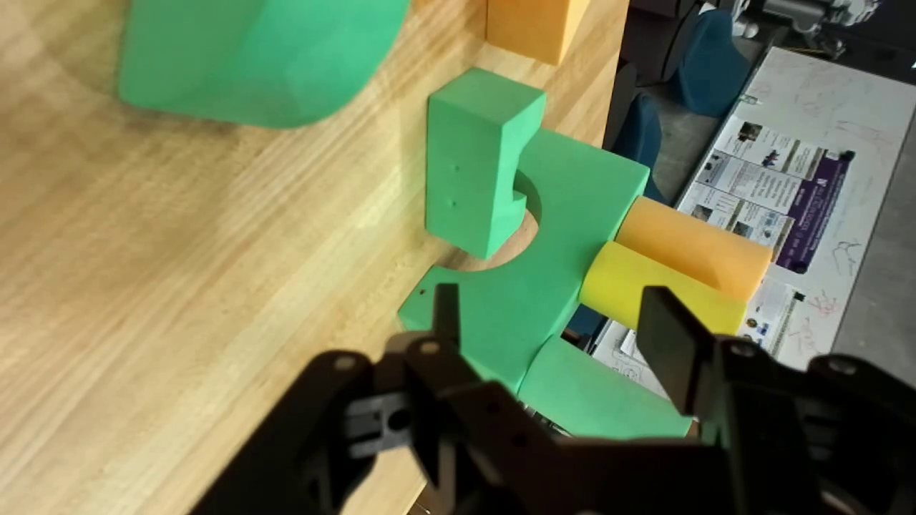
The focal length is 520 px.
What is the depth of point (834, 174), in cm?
378.1
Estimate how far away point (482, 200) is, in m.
0.234
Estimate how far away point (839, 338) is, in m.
3.153
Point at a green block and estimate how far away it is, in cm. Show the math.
Pixel: (262, 63)
Edge pixels: (122, 64), (378, 64)
Size in pixels = 378 - 122 = 256 px
Physical size: about 5.3 cm
Depth = focal length * physical size / size in pixels = 520 * 5.3 / 256 = 10.8 cm
